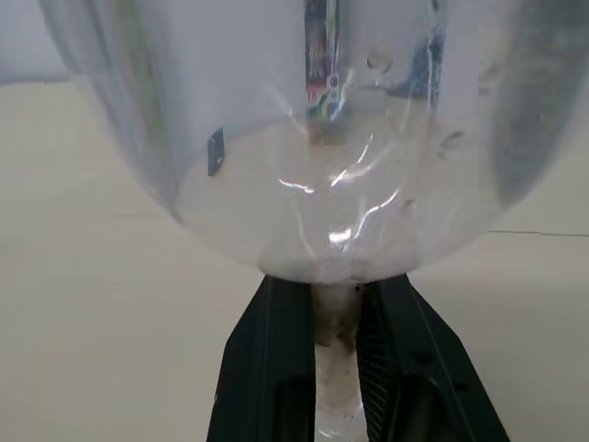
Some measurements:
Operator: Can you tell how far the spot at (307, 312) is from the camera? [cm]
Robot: Maybe 6.7 centimetres.
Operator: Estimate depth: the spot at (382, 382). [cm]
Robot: 6.6 centimetres or so.
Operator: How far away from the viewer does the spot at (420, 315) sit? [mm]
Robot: 68 millimetres or so.
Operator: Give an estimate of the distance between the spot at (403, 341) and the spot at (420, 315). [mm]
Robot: Best guess: 7 millimetres.
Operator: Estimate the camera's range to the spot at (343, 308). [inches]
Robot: It's roughly 2.9 inches from the lens.
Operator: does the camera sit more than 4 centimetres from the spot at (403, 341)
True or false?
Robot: True
